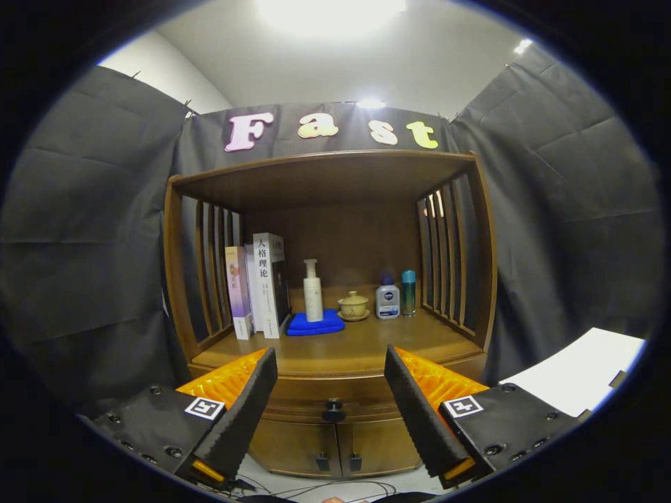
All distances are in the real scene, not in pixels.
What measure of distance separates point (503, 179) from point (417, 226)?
2.651 feet

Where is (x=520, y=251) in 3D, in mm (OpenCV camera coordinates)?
(821, -10, 775)

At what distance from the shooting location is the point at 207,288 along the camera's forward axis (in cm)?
42.2

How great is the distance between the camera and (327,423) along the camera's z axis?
10.51 inches

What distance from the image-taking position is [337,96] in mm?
2327

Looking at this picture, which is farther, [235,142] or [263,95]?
[263,95]

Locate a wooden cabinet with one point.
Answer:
(328,447)

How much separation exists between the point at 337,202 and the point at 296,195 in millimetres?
148

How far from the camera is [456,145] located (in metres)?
1.366

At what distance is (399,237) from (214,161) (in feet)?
3.653

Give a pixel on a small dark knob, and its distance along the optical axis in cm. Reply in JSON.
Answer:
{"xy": [333, 410], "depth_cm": 25.5}

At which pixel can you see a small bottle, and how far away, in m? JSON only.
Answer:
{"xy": [387, 298], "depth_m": 0.551}

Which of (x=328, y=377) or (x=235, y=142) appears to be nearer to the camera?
(x=328, y=377)

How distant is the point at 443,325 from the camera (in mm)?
459

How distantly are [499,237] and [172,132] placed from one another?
193.2 cm

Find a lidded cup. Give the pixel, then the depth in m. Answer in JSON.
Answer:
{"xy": [354, 306], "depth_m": 0.548}

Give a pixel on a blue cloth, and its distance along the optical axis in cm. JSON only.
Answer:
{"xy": [306, 327], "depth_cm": 48.3}

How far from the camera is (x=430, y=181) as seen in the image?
0.448 metres

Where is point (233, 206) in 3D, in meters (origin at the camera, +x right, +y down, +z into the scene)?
(-0.267, -0.138, 0.549)

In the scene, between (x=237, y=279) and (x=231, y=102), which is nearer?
(x=237, y=279)

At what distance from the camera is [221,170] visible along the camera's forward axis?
1.080 feet

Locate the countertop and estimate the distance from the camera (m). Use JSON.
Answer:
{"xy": [363, 346], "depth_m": 0.404}

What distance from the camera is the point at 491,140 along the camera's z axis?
3.173 ft
